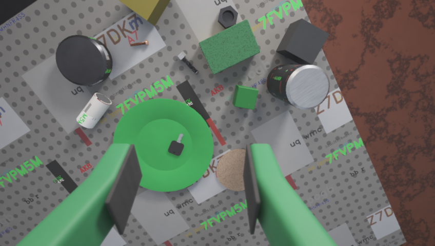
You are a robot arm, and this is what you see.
The real-world distance between the sponge at column 229, row 46 and the plate at column 157, row 138 is approximately 227 mm.
Depth-wise, of the sponge at column 229, row 46 and the plate at column 157, row 138, the nearer is the sponge.
From the lens, the key at column 176, row 146 is about 471 mm away.
Taking the can at column 299, row 85 as the reference, the nut at column 233, row 14 is farther away by 69 mm.
